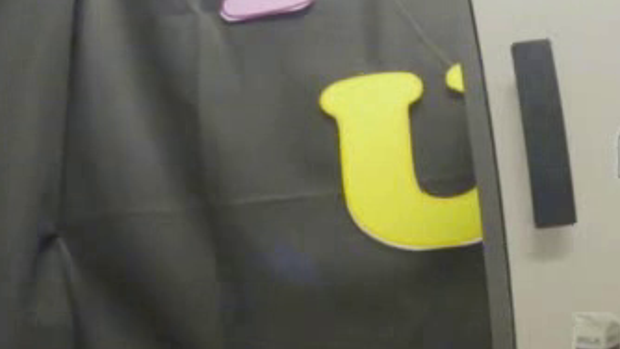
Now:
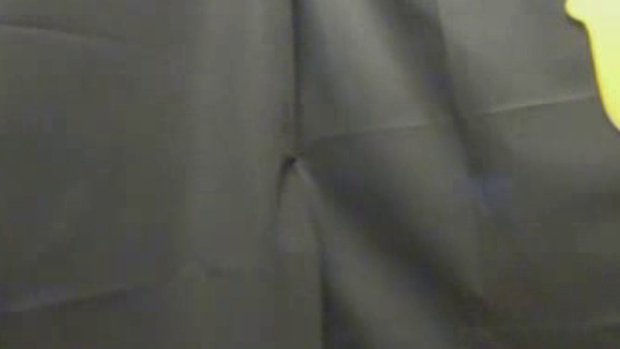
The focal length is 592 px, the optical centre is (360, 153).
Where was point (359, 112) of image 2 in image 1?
[116, 191]
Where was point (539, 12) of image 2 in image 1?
[297, 103]
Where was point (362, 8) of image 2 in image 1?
[131, 88]
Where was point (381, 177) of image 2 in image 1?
[132, 256]
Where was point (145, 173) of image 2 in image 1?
out of view
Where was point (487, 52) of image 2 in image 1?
[238, 141]
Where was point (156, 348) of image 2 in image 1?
out of view
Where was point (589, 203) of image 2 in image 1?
[325, 294]
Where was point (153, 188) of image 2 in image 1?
out of view
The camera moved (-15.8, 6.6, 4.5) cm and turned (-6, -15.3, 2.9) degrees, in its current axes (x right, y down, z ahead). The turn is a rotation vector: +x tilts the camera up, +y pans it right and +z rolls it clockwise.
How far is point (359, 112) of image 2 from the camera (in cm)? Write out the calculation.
Same point in image 1: (116, 191)
Lens distortion: too large to triangulate
Depth by eye ≈ 105.0 cm
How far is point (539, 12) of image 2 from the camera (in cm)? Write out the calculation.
Same point in image 1: (297, 103)
Lens distortion: too large to triangulate
Depth by eye ≈ 94.6 cm
